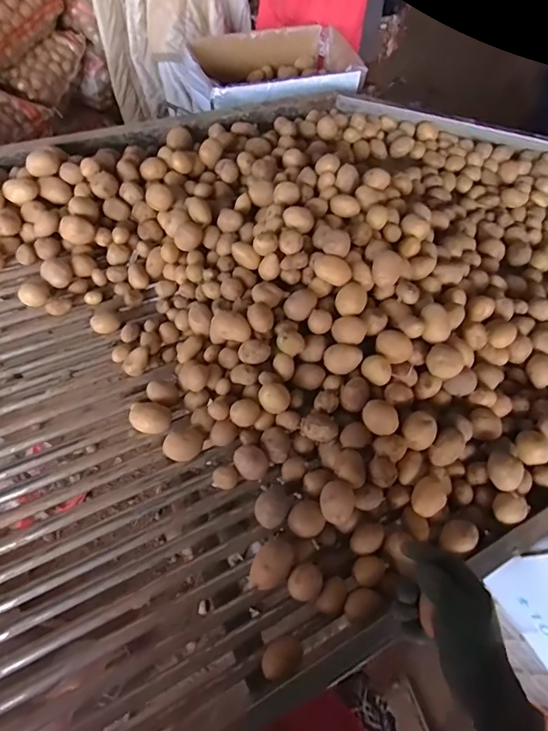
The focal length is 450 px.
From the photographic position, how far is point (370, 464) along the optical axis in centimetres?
57.3

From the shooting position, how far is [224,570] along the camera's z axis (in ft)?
1.82

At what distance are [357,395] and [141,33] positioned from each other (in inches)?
59.64

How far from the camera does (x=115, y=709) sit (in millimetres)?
480

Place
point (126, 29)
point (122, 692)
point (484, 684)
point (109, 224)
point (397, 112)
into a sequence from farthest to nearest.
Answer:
1. point (126, 29)
2. point (397, 112)
3. point (109, 224)
4. point (122, 692)
5. point (484, 684)

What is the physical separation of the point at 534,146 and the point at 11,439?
1183mm

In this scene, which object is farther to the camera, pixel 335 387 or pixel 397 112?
pixel 397 112

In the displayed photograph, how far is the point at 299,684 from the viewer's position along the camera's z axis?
45.8 cm

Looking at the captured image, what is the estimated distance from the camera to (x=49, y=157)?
2.558ft

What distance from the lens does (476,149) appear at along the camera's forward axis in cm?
100.9

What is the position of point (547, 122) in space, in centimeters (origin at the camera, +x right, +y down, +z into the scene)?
(89.1, -79.1, 146.6)

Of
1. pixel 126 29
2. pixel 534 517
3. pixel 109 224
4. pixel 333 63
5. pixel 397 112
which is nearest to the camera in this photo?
pixel 534 517

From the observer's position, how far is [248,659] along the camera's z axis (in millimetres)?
511

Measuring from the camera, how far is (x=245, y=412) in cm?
61.9

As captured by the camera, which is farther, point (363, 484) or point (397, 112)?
point (397, 112)

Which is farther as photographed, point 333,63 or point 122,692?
point 333,63

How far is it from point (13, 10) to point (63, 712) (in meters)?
1.63

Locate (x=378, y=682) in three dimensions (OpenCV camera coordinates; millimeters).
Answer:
(261, 796, 1129)

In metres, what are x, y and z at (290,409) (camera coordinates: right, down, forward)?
(0.023, 0.062, 0.628)

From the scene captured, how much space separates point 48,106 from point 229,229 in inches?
42.97

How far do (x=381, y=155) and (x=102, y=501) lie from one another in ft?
2.90

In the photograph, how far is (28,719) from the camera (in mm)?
466

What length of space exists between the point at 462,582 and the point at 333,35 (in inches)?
52.65
